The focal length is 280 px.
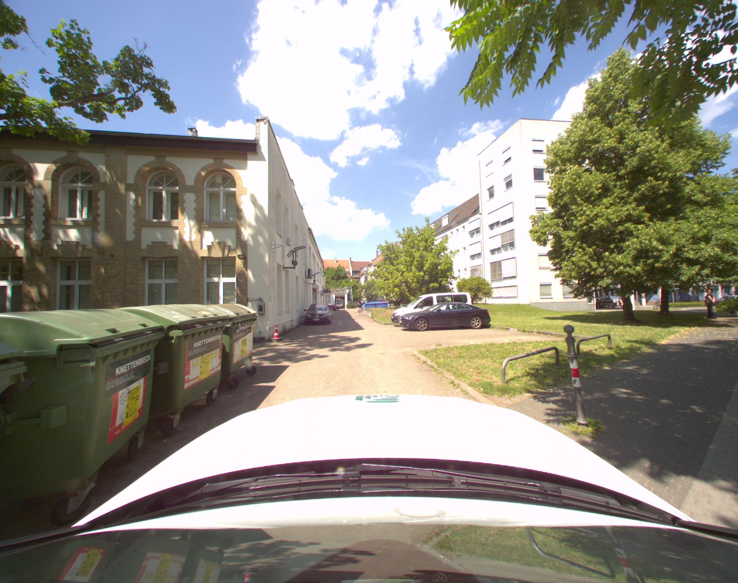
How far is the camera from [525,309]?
81.4 feet

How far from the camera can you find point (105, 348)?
2.01m

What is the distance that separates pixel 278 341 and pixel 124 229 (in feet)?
23.1

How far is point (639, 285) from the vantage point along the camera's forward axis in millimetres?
12756

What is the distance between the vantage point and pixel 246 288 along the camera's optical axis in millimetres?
10808

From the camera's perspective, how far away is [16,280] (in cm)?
1012

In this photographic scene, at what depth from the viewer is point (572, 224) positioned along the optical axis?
14.2 meters

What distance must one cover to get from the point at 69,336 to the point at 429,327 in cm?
1255

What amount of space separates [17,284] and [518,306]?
104 ft

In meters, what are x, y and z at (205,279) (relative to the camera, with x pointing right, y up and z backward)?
(-6.62, 0.40, -10.87)

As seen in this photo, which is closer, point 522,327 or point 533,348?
point 533,348

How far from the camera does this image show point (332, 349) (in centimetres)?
834

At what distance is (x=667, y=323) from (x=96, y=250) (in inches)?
1006

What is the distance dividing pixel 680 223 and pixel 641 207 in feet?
5.03

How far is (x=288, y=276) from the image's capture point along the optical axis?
15.6 m

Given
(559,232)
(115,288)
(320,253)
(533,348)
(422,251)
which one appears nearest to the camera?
(533,348)

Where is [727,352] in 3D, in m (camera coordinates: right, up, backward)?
(8.46, -1.47, -6.62)

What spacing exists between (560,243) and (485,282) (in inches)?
565

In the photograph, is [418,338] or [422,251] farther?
[422,251]

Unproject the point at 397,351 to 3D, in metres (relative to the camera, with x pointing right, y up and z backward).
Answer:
(0.66, -1.73, -7.90)

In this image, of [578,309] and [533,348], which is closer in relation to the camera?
[533,348]

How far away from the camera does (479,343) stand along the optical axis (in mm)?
8649

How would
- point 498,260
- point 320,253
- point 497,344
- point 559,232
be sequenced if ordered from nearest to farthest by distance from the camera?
point 497,344
point 559,232
point 498,260
point 320,253
